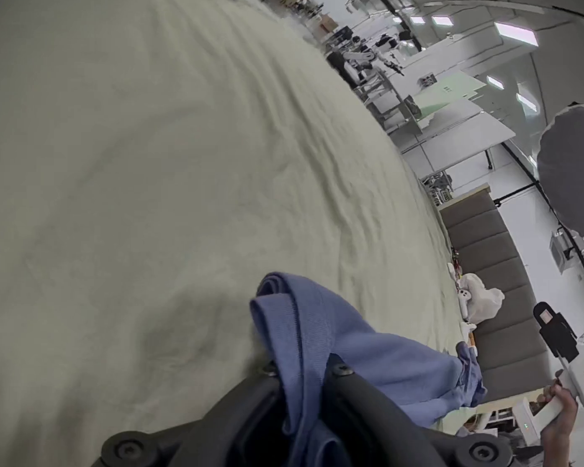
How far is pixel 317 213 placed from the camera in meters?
0.22

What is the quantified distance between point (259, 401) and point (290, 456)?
31 mm

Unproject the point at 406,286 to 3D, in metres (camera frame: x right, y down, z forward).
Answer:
(0.179, 0.082, 0.336)

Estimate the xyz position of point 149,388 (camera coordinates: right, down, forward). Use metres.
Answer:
(-0.060, 0.061, 0.072)

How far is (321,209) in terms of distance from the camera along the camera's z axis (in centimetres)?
23.0

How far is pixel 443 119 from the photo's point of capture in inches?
120.66

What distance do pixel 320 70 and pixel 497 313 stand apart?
119.3 cm

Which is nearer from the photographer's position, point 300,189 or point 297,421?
point 297,421

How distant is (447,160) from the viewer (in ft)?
8.23

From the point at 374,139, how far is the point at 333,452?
2.410ft

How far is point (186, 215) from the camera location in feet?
0.40

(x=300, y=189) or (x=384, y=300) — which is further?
(x=384, y=300)

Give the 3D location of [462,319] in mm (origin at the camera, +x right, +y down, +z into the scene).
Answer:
(666, 327, 728)

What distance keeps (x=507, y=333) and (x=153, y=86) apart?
127.7 cm

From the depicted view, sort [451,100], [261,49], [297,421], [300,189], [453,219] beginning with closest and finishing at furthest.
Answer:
[297,421], [300,189], [261,49], [453,219], [451,100]

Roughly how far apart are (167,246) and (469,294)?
1078 mm

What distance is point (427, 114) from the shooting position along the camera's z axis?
3112mm

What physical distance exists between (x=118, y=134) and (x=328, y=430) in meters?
0.18

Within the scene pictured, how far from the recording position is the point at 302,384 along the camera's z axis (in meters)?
0.08

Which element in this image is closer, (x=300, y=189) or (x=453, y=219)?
(x=300, y=189)

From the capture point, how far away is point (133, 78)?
12.4 centimetres

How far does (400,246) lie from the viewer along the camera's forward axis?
393mm

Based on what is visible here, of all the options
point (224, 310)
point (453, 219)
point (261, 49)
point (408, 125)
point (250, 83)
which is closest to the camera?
point (224, 310)
